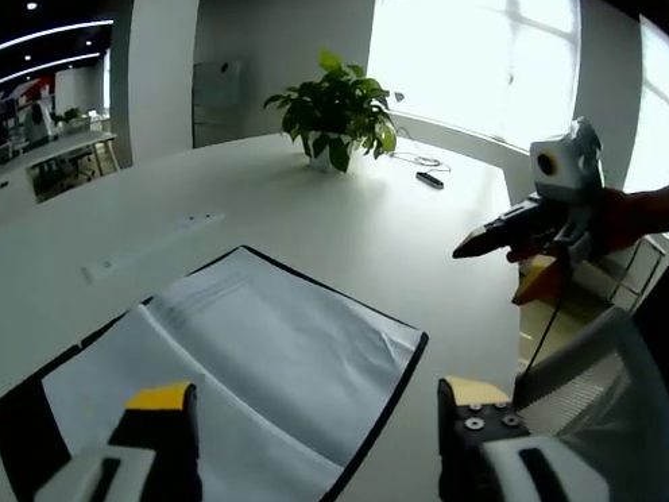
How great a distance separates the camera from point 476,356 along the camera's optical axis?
1.011 feet

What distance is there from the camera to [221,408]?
0.700 feet

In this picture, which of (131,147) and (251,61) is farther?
(251,61)

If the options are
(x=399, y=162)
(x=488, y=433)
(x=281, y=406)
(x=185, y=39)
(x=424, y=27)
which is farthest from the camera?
(x=185, y=39)

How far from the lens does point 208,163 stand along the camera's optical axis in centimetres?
84.9

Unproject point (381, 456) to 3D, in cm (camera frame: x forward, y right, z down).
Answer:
(20.1, 4.4, 18.0)

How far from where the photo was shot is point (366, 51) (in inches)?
81.37

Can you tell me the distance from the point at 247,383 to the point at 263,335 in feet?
0.211

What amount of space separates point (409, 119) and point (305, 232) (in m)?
2.022

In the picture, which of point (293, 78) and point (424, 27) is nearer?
point (424, 27)

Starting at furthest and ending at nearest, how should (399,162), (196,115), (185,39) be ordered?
(196,115)
(185,39)
(399,162)

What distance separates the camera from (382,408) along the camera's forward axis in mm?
236

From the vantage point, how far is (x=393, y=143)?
34.58 inches

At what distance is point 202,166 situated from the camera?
0.822 m

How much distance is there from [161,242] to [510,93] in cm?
242.5

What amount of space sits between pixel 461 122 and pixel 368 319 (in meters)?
2.245

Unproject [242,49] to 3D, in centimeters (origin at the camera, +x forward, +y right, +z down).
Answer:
(251.9, -100.7, -230.7)

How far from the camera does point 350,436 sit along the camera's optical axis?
20.9 cm

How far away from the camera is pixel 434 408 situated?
0.810ft

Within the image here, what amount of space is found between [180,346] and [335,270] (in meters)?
0.248

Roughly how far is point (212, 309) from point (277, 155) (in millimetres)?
801

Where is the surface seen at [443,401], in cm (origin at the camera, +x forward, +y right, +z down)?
(9.6, 4.4, 5.9)

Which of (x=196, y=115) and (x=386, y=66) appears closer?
(x=386, y=66)
